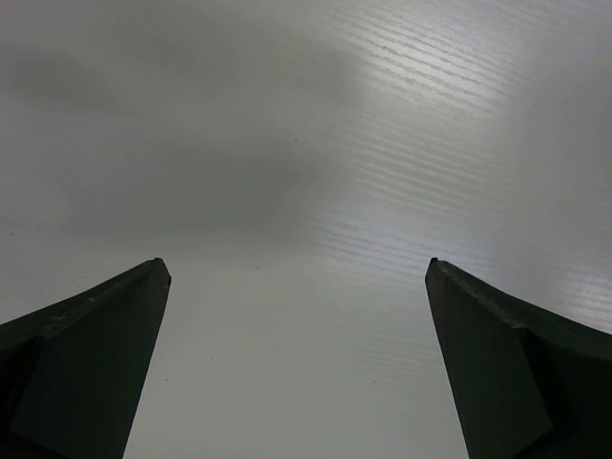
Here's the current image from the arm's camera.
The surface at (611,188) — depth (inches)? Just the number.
8.7
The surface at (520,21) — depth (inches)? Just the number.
7.2
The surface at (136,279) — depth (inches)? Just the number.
5.0
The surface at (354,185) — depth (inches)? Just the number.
8.5
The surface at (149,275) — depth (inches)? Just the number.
5.4
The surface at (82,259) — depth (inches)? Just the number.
9.0
